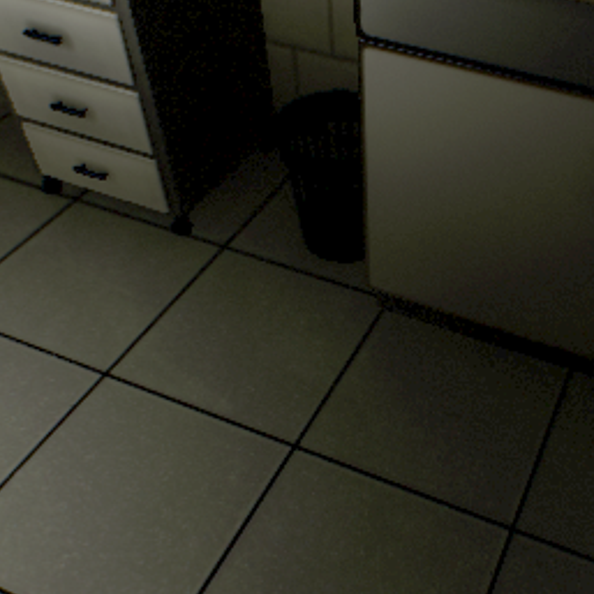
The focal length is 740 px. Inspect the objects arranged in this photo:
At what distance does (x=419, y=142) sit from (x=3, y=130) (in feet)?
5.47

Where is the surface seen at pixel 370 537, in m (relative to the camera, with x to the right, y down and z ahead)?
(0.16, 0.48, 1.45)

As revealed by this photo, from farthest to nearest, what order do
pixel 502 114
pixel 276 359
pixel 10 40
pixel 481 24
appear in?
pixel 10 40
pixel 276 359
pixel 502 114
pixel 481 24

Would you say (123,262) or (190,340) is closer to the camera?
(190,340)

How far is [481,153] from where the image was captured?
140cm

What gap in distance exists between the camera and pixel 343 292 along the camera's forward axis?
77.3 inches

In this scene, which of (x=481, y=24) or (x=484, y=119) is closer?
(x=481, y=24)

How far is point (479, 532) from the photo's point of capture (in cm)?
143

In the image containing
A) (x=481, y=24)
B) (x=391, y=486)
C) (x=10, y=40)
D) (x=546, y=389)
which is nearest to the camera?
(x=481, y=24)

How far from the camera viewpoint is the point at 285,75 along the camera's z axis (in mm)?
2276

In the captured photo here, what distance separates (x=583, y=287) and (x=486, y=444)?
41cm

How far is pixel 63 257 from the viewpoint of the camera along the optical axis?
7.06 ft

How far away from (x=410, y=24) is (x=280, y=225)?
37.3 inches

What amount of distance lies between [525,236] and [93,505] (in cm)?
104

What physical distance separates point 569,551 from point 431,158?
832 mm

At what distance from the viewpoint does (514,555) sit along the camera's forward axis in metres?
1.38

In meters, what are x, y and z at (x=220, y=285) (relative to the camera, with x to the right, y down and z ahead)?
(-0.18, -0.02, 2.02)

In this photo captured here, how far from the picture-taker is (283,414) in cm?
170

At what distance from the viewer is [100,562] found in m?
1.49

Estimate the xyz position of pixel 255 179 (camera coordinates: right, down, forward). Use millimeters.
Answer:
(-104, -353, 2353)

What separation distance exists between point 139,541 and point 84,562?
10 centimetres

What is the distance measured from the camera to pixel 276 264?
206 cm

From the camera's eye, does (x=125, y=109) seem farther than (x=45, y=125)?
No
